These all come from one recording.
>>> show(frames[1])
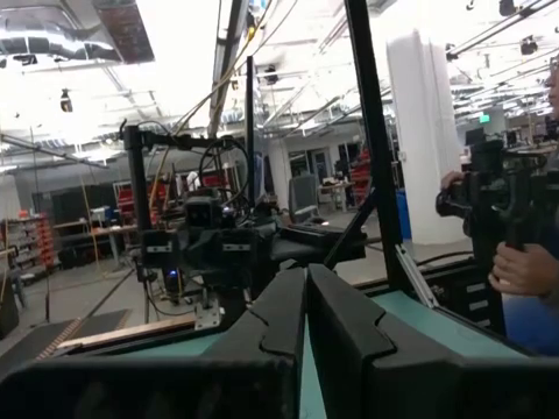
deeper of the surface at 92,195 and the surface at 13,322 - the surface at 92,195
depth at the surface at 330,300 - 0.08 metres
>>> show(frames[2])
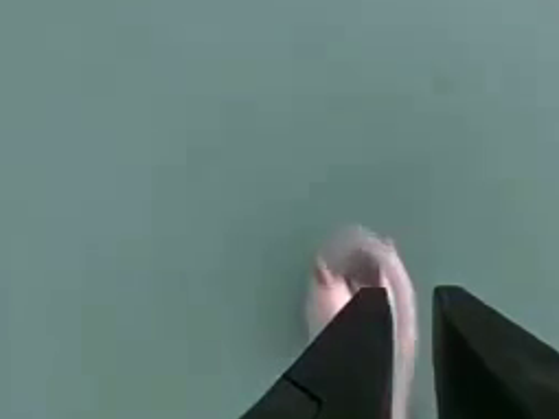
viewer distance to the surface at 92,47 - 0.18 metres
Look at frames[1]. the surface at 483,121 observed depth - 4.16 metres
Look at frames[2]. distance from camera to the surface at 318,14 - 0.18 metres
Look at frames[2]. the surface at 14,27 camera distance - 0.18 metres
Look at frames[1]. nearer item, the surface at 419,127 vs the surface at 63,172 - the surface at 419,127
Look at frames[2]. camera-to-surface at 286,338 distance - 0.18 metres
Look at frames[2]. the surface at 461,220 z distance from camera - 0.17 metres
